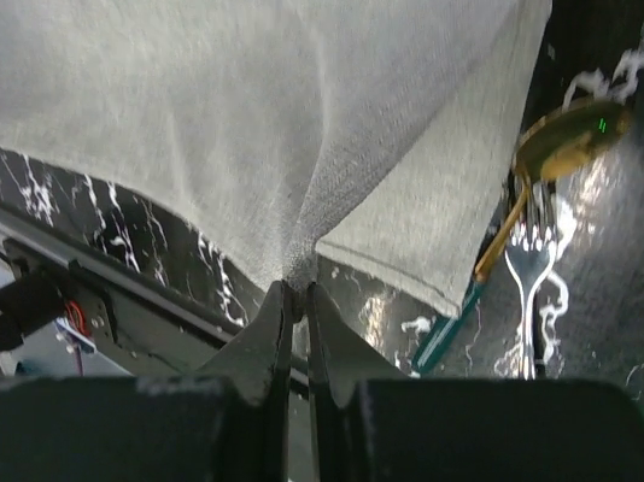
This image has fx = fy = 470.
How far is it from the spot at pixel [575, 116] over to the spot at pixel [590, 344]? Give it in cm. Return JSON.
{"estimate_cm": 12.1}
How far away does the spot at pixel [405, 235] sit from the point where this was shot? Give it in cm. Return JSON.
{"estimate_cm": 26.4}
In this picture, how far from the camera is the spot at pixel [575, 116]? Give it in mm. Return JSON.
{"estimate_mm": 173}
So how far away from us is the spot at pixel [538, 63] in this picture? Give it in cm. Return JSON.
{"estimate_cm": 19.2}
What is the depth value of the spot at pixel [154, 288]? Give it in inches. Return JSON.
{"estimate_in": 17.3}
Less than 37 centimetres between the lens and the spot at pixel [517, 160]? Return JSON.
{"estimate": true}
